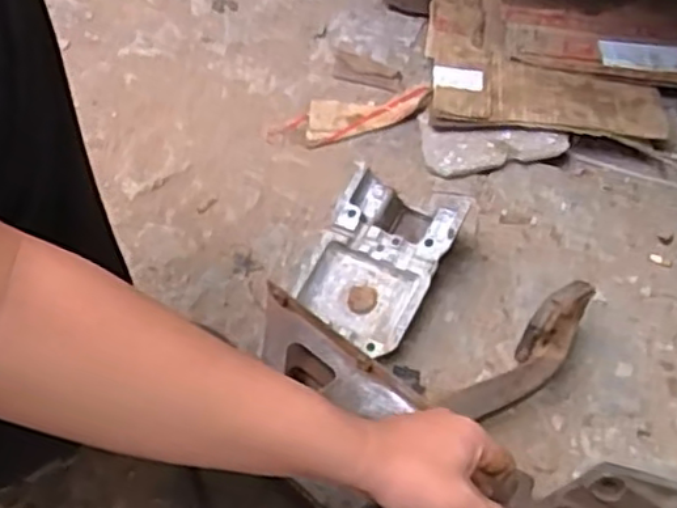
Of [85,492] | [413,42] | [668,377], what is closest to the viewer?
[85,492]

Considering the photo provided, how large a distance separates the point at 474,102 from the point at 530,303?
0.287 metres

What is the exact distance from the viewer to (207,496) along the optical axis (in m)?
0.744

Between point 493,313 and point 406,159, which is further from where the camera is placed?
point 406,159

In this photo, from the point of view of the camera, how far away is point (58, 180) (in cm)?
50.5

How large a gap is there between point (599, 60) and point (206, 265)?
1.981ft

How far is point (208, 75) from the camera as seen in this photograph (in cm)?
112.8

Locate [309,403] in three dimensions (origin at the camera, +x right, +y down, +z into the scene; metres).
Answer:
(-0.018, 0.095, 0.505)

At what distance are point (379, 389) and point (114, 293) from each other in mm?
370

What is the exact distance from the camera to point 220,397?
466 millimetres

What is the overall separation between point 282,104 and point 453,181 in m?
0.264

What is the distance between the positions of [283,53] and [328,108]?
136mm

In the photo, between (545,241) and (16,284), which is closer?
(16,284)

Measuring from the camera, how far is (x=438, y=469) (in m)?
0.528

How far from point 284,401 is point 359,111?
66.9 centimetres

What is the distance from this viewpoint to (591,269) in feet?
3.112

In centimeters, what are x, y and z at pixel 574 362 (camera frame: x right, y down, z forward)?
(24.8, 11.4, 84.9)

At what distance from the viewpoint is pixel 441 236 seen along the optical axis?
858 mm

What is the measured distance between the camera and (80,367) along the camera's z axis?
421 mm

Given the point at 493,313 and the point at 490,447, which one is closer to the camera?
the point at 490,447

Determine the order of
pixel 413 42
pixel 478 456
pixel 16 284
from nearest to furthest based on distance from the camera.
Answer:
pixel 16 284 → pixel 478 456 → pixel 413 42

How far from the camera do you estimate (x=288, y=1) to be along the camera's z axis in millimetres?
1258

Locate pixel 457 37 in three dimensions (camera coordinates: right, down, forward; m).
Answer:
(0.168, -0.305, 1.132)
